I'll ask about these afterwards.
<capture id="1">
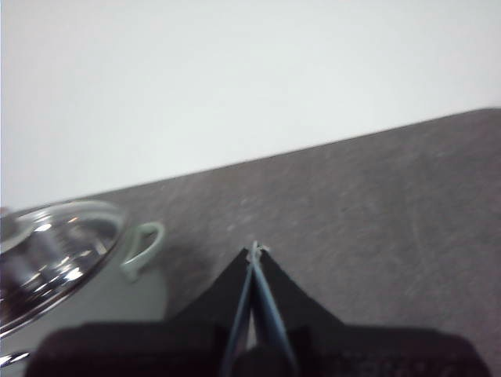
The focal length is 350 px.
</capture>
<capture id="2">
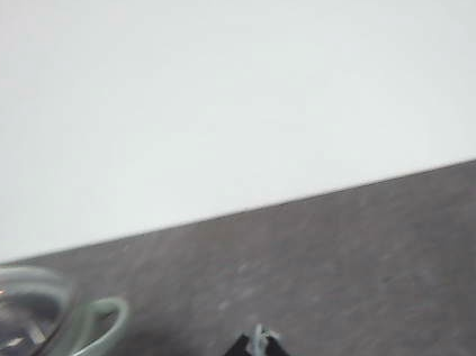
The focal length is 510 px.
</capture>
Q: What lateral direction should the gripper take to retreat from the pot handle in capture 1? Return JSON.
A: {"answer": "right"}
